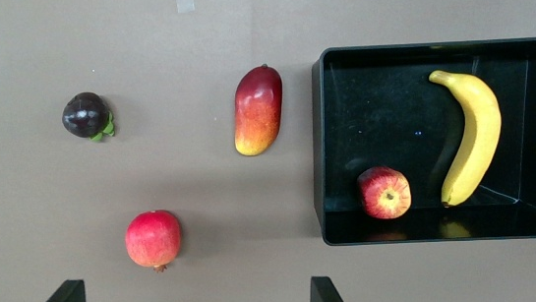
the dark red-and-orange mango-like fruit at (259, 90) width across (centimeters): 5.9
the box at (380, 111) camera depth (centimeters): 54.4
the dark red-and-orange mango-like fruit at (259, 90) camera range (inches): 19.2
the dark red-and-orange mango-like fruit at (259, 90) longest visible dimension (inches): 4.6
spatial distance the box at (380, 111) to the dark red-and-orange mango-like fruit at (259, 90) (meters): 0.189
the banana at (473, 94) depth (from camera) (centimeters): 50.1
